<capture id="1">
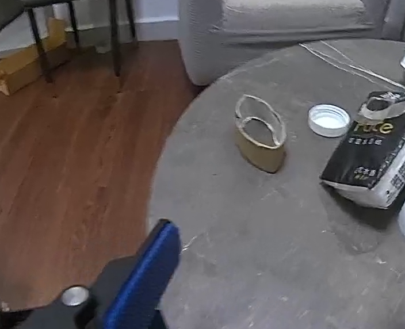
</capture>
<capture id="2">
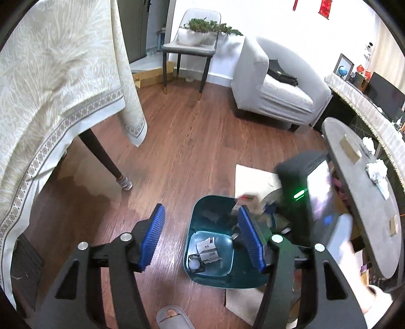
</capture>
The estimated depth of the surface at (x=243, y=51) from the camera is 0.891 m.
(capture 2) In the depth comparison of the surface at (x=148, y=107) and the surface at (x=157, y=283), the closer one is the surface at (x=157, y=283).
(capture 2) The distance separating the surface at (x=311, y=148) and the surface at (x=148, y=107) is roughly 1.382 m.
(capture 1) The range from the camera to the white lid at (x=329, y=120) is 0.254 m.
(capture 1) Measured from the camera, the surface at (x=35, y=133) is 1.183 m away.
